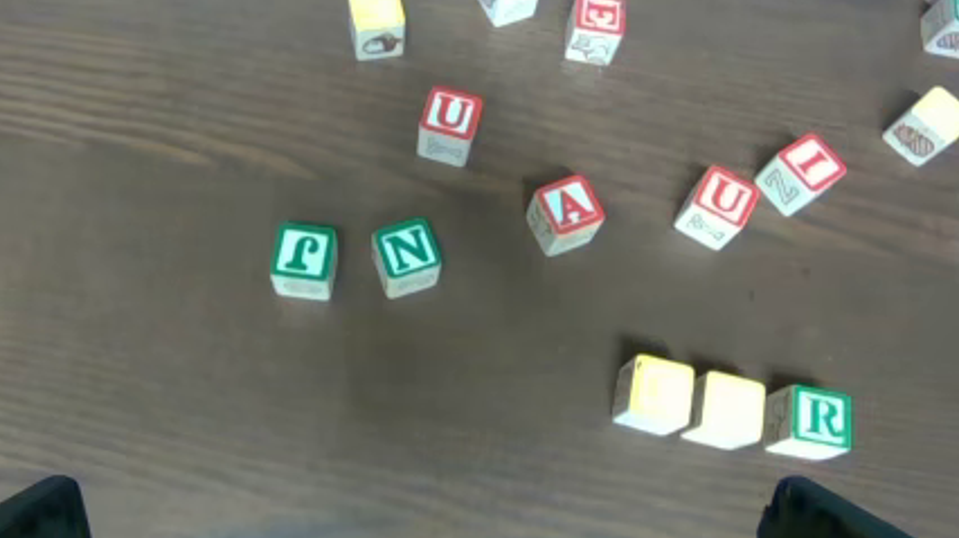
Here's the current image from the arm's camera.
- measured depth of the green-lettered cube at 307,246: 37.7 cm
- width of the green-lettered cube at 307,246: 3.2 cm
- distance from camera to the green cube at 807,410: 35.8 cm
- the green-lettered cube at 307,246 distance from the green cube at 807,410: 26.2 cm
